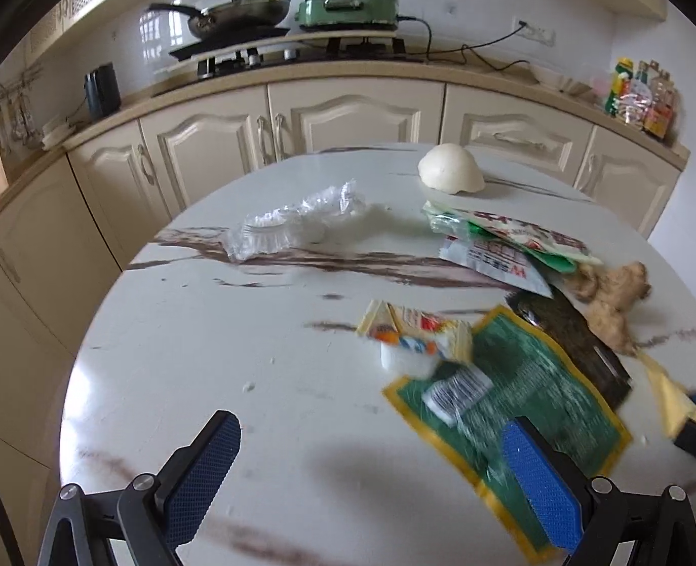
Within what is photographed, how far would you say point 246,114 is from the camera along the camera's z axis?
0.663m

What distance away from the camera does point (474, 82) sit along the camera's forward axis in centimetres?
55.4

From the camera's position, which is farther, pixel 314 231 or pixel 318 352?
pixel 314 231

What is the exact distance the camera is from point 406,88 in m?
0.595

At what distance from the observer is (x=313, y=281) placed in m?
0.193

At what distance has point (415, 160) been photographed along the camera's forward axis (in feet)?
1.073

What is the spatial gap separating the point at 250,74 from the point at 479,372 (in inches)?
29.66

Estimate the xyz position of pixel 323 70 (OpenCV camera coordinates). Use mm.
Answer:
(-62, -470, 580)

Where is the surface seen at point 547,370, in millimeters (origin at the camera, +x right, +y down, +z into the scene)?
(101, 42, 132)

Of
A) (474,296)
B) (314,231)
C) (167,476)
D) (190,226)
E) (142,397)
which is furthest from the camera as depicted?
(190,226)

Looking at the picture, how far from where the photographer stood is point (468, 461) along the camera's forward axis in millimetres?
110

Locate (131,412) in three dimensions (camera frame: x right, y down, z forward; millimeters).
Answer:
(-119, 64, 131)

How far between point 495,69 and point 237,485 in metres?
1.338

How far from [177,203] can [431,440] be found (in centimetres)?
97.1

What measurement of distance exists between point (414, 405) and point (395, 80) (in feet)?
2.228

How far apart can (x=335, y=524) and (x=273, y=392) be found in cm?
6.8

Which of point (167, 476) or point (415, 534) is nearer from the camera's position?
point (167, 476)

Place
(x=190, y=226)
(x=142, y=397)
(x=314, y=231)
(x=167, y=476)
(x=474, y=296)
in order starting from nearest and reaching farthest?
1. (x=167, y=476)
2. (x=142, y=397)
3. (x=474, y=296)
4. (x=314, y=231)
5. (x=190, y=226)

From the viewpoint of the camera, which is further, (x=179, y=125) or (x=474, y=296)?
(x=179, y=125)

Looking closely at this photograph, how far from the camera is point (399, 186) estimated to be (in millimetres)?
281

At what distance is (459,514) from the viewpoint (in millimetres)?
95

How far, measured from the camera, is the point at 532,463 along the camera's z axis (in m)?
0.074

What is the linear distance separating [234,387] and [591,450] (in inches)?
7.10
